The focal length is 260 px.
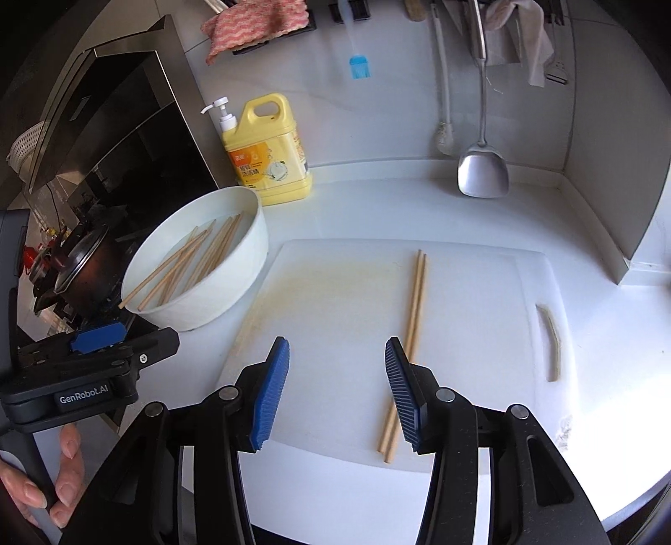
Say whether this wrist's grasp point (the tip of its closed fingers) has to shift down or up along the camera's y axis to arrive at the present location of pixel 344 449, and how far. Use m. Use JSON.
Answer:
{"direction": "down", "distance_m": 0.108}

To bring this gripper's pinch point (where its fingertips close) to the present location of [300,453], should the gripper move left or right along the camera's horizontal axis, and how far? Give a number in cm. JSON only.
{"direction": "left", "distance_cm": 3.5}

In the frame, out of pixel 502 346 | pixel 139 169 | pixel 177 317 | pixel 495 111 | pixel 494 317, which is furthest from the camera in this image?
pixel 139 169

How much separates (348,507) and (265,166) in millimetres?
509

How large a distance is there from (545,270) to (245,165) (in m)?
0.52

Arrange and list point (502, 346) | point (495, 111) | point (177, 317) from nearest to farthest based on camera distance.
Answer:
1. point (502, 346)
2. point (177, 317)
3. point (495, 111)

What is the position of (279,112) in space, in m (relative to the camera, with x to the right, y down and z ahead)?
(-0.099, -0.295, 0.360)

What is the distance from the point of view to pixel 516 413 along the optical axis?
0.06 meters

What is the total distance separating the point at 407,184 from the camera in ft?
1.49

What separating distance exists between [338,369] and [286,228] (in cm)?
27.9

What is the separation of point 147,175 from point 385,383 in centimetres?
68.9

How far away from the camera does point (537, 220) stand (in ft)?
1.08

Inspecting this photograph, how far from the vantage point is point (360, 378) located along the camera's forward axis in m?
0.24

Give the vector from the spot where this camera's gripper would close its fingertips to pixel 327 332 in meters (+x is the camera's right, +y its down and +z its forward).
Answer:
(-0.012, 0.014, 0.148)

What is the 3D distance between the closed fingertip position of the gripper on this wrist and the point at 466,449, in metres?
0.09

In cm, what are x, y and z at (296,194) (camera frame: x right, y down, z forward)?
(-8.0, -17.9, 48.1)

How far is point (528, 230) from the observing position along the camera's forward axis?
0.32m

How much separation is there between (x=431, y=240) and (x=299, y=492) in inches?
13.62

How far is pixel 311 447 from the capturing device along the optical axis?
20.2cm

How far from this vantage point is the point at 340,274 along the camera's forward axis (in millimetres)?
327

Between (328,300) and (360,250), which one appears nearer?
(328,300)

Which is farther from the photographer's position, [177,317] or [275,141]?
[275,141]

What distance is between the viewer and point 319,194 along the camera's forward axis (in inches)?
19.29

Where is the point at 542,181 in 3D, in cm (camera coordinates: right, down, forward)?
(42.5, -21.8, 37.8)

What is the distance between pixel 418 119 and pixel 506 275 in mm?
318

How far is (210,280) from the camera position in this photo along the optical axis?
0.921 feet
